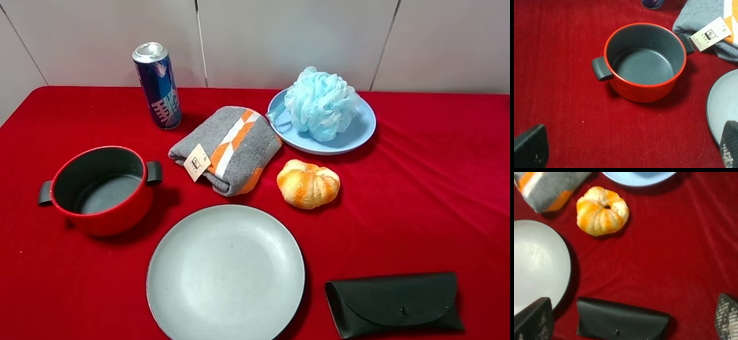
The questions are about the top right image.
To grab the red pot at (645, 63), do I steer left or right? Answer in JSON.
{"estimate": "right"}
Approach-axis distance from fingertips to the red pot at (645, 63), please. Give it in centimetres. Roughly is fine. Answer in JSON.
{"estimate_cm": 28}
